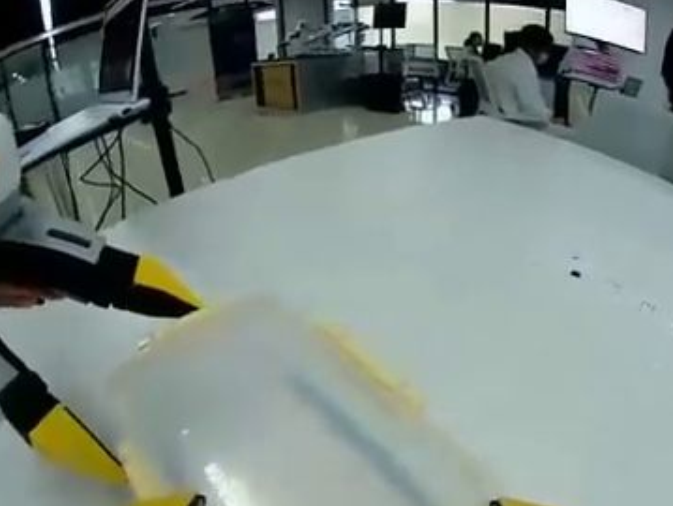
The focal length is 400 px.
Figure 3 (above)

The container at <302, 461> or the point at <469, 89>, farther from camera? I think the point at <469, 89>.
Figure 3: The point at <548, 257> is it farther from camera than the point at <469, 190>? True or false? False
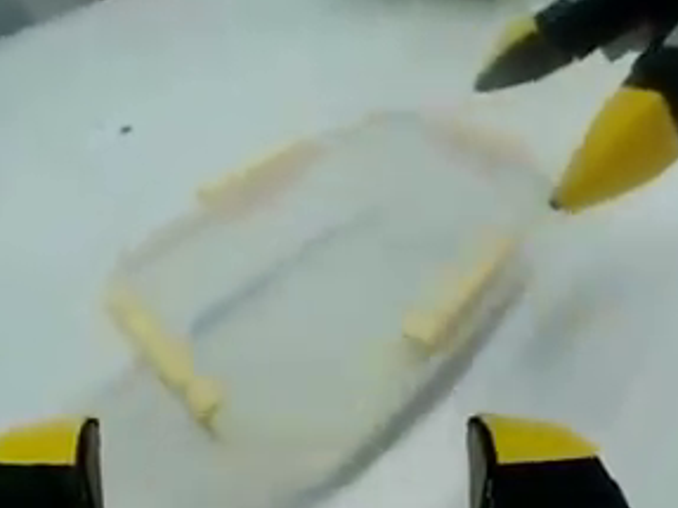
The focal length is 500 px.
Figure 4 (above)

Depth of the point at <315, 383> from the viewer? Roughly 216 millimetres from the viewpoint.
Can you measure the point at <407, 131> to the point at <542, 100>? Best guess: 140 millimetres.
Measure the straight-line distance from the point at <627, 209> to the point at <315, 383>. Straight line: 229 millimetres.
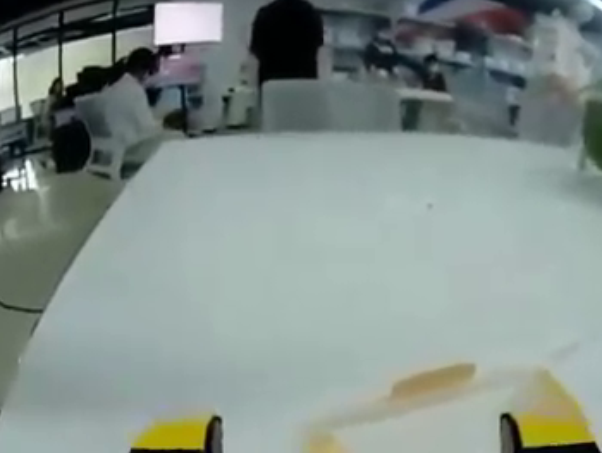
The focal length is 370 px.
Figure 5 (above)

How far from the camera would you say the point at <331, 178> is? Approximately 647 millimetres.
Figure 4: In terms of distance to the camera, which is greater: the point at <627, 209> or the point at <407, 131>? The point at <407, 131>, it's more distant.
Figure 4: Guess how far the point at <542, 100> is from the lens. Close to 401 millimetres.
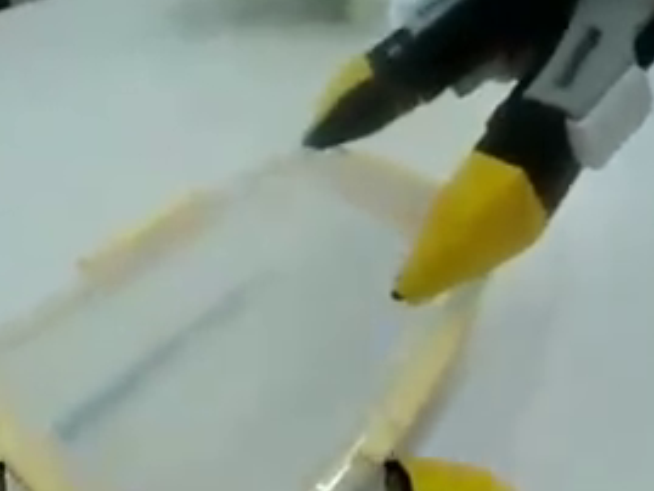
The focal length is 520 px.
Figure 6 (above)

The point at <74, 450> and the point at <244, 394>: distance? Around 71 millimetres.
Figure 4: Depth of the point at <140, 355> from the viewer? That's 227 millimetres.
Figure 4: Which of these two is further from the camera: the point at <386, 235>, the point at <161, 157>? The point at <161, 157> is the farther one.
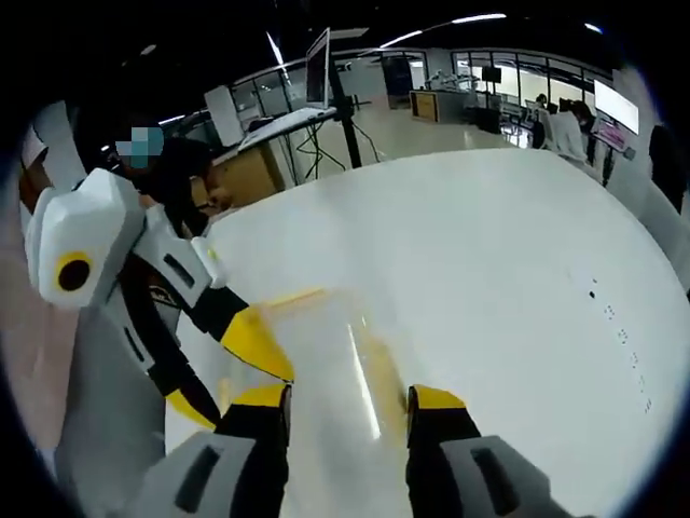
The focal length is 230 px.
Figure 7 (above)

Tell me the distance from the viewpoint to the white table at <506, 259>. 240 millimetres.
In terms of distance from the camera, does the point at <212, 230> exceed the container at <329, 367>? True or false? True
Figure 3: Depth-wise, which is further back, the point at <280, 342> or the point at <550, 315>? It's the point at <550, 315>.
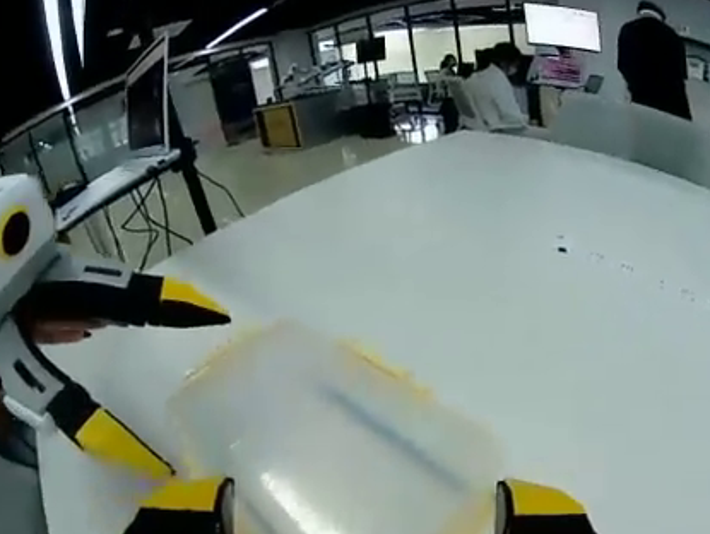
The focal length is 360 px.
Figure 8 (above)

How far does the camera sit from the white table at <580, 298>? That's 301 millimetres.
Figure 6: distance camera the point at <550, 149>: Looks like 136 millimetres.
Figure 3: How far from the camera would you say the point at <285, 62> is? Close to 4242 millimetres.
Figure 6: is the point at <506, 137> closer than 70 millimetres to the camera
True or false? False
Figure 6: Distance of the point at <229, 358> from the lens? Looks like 213 millimetres.
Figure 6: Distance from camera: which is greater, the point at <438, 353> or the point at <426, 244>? the point at <438, 353>
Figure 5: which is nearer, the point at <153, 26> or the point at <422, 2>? The closer one is the point at <153, 26>.
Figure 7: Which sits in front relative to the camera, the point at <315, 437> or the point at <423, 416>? That would be the point at <423, 416>.
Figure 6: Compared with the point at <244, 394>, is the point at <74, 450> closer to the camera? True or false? True
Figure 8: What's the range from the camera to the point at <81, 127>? It's 4146 millimetres away.
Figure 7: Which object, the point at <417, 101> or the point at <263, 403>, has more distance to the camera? The point at <417, 101>, it's more distant.
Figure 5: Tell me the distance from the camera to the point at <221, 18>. The depth is 2542 millimetres.
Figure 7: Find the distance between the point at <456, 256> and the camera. The point at <456, 256> sits about 261 millimetres away.
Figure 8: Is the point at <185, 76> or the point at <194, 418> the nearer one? That's the point at <194, 418>.
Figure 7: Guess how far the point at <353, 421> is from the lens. It's 164 millimetres away.
